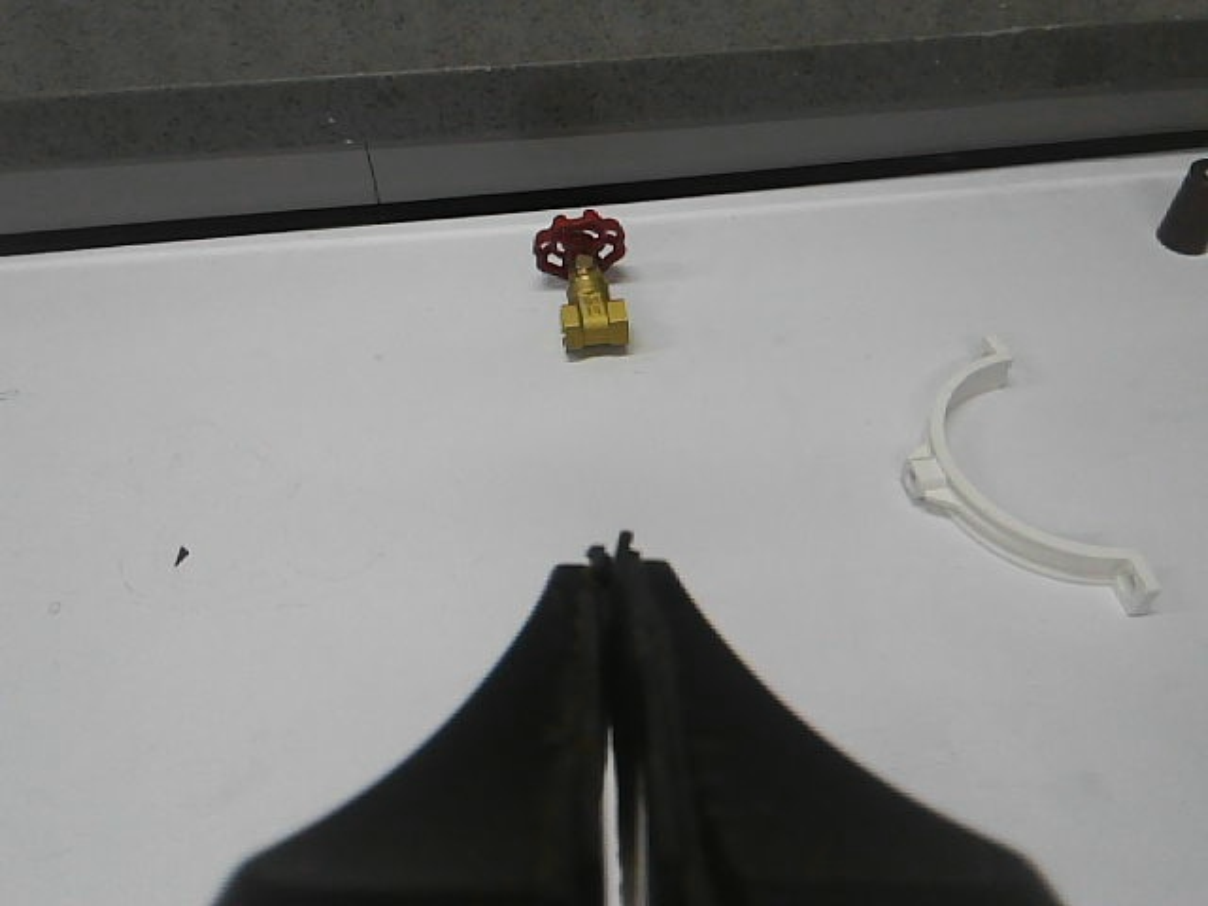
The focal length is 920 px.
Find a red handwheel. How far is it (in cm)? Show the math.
Pixel: (589, 234)
Edges: (535, 253), (624, 232)
Apparent size = √((624 - 535)² + (253 - 232)²) = 91 px
Real size ≈ 5.0 cm
Depth = focal length × real size / apparent size = 920 × 5.0 / 91 = 50.5 cm
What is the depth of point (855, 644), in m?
0.375
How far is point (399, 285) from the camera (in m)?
0.529
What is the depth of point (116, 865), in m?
0.322
